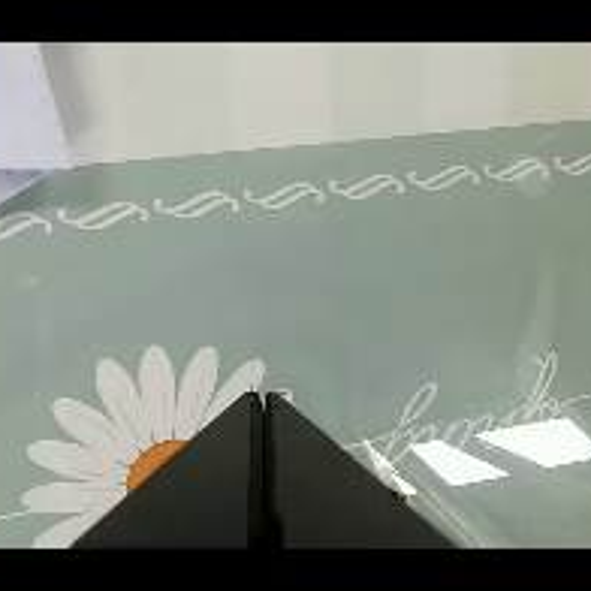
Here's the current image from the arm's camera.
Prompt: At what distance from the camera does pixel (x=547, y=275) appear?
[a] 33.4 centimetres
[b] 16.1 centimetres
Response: a

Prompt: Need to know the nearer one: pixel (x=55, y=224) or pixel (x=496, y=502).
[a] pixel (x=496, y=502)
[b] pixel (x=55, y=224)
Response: b

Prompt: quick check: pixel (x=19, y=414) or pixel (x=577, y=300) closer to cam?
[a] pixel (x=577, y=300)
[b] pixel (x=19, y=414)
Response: b

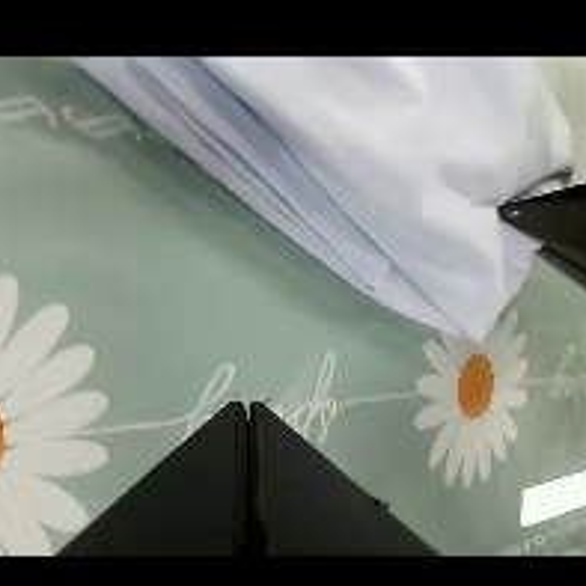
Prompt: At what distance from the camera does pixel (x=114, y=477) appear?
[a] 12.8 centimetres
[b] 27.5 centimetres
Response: b

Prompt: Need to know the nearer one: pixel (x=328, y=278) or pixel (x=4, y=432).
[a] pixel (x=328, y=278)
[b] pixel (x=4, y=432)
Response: b

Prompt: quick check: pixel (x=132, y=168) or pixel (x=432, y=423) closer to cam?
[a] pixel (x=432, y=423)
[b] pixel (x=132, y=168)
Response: b

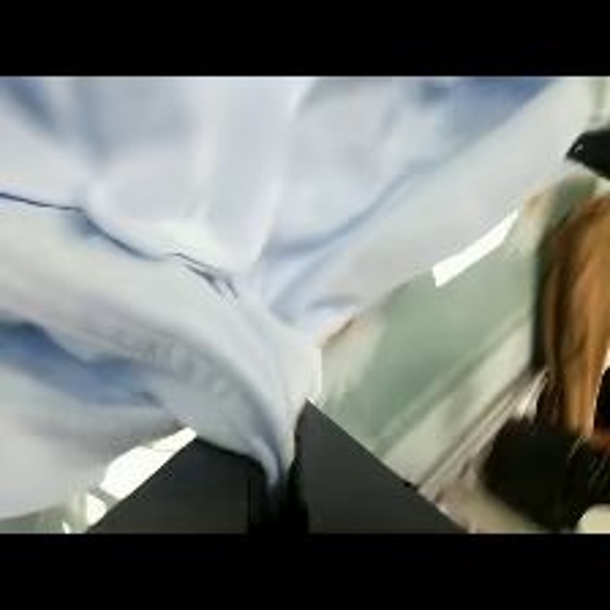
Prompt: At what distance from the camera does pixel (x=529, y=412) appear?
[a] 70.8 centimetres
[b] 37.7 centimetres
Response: a

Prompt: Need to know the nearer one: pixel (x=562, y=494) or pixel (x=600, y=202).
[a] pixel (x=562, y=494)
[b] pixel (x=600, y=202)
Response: a

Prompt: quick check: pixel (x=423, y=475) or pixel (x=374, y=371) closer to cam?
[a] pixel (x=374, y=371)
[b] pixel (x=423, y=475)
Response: a

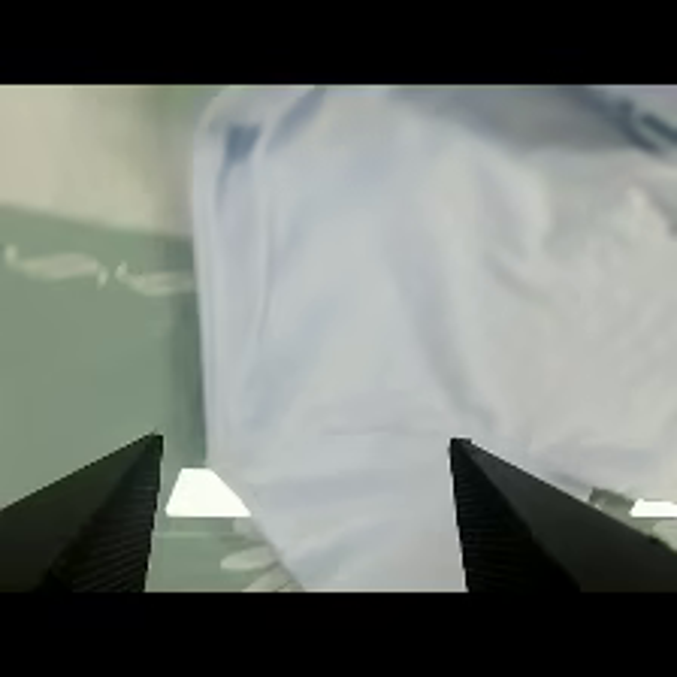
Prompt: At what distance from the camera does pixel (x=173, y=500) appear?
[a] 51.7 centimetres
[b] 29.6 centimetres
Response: b

